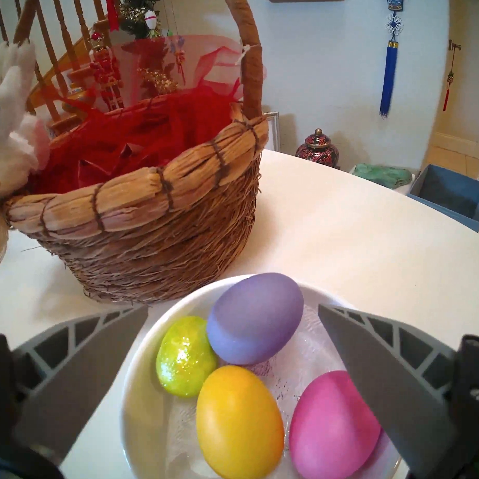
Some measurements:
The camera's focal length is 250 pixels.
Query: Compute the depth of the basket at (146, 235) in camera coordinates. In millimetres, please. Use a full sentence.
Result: The z-distance from the camera to the basket at (146, 235) is 158mm.
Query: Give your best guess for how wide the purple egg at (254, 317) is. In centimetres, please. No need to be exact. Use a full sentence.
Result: The purple egg at (254, 317) has a width of 5cm.
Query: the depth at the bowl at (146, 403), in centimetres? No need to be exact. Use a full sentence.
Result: Seen from the camera, the bowl at (146, 403) lies at a depth of 12cm.
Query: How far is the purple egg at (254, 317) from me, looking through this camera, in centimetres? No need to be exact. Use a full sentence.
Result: The depth of the purple egg at (254, 317) is 12cm.
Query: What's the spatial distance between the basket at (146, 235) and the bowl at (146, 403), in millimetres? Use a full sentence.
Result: The basket at (146, 235) and the bowl at (146, 403) are 96mm apart.
